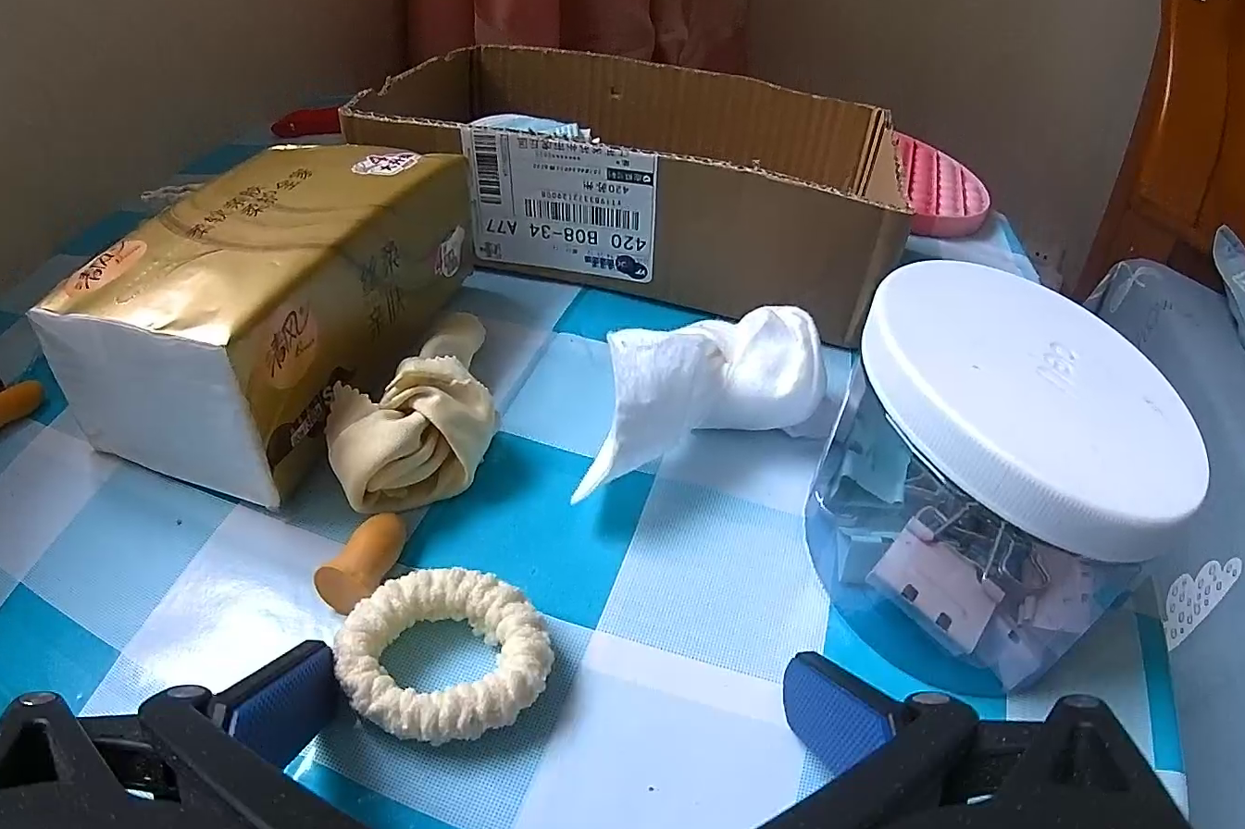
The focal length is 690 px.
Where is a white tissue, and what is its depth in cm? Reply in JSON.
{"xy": [753, 371], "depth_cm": 19.3}
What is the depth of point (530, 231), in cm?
25.7
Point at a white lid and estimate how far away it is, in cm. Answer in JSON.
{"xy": [1005, 384], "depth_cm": 12.4}
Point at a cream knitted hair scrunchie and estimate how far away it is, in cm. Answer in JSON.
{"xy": [466, 710], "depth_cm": 13.5}
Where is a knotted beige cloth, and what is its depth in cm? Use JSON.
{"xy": [404, 451], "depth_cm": 17.1}
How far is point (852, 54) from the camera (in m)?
0.83
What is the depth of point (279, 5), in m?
0.41
